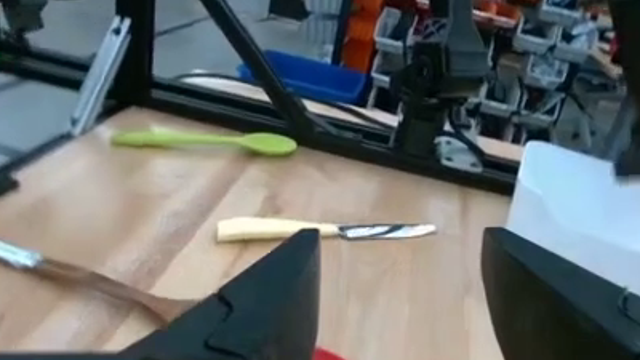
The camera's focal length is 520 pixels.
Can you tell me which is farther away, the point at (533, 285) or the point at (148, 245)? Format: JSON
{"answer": "point at (148, 245)"}

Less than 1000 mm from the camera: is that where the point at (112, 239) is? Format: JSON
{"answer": true}

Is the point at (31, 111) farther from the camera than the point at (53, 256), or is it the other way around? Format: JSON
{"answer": "point at (31, 111)"}

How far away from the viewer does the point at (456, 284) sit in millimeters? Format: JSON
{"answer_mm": 444}

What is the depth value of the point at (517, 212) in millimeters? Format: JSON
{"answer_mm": 454}

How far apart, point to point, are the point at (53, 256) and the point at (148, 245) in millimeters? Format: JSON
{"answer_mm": 67}

